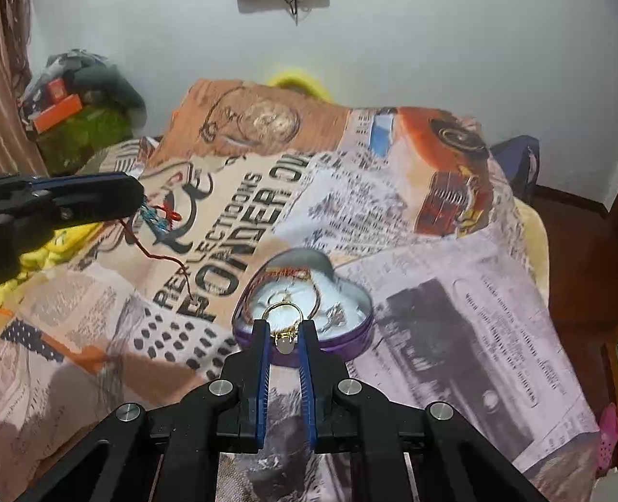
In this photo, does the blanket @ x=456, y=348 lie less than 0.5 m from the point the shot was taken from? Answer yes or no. Yes.
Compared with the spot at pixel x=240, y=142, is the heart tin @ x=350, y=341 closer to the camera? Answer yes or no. Yes.
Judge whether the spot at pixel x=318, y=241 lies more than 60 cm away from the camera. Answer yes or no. No.
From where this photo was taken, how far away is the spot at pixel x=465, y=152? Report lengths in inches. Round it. 22 in.
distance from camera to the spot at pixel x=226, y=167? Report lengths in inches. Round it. 16 in.
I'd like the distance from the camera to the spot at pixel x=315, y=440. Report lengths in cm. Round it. 7 cm.
